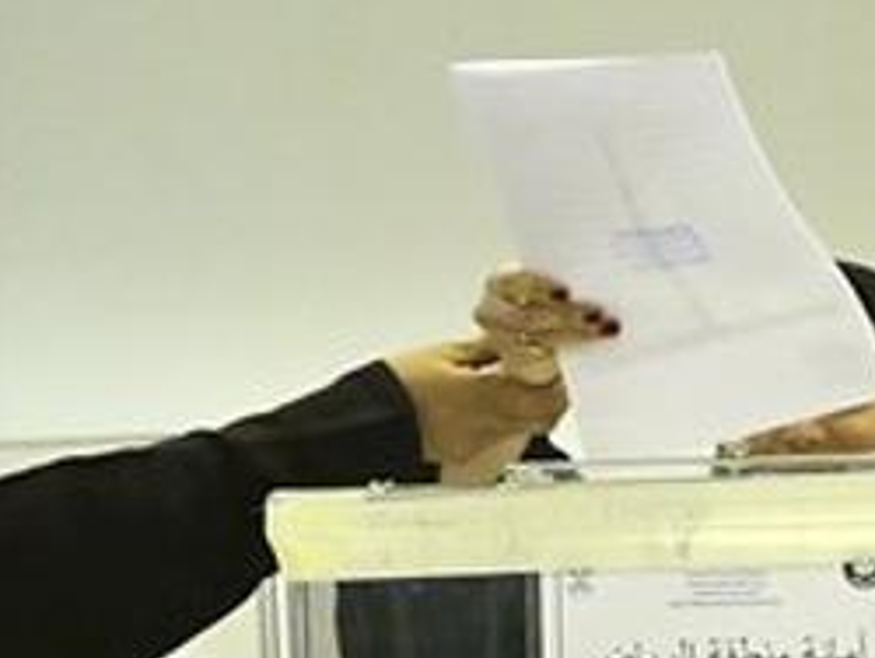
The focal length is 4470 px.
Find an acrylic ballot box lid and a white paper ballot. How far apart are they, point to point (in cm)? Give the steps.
Acrylic ballot box lid: pixel (708, 519), depth ≈ 268.8 cm
White paper ballot: pixel (670, 250), depth ≈ 287.4 cm
Difference in the image plane ≈ 17.7 cm
Depth difference = 287.4 - 268.8 = 18.6 cm
Straight-line distance = sqrt(difference in the image plane^2 + depth difference^2) = sqrt(17.7^2 + 18.6^2) = 25.7 cm
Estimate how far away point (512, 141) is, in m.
2.87
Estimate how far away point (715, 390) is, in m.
2.91
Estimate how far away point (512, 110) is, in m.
2.85
